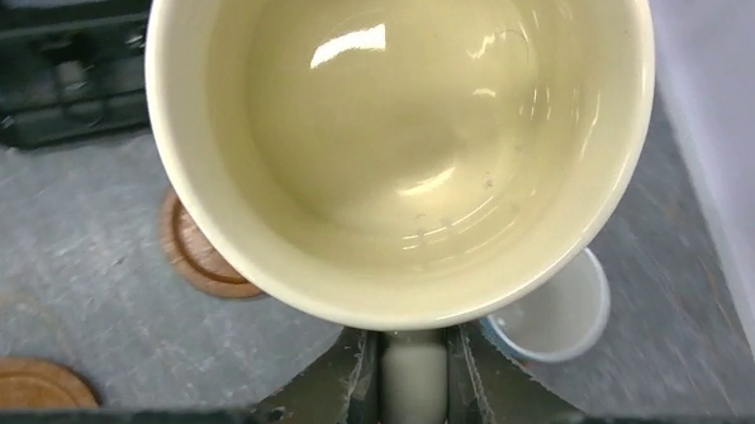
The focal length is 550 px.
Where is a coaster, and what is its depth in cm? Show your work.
Position in the image: (207, 271)
Opposite edges: (161, 215), (234, 297)
Apparent size = √((234 − 161)² + (297 − 215)²) = 110 px
Actual size ≈ 7.8 cm
Depth = focal length × actual size ÷ apparent size = 550 × 7.8 ÷ 110 = 39.0 cm
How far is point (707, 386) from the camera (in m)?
0.473
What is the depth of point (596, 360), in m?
0.454
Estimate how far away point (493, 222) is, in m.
0.123
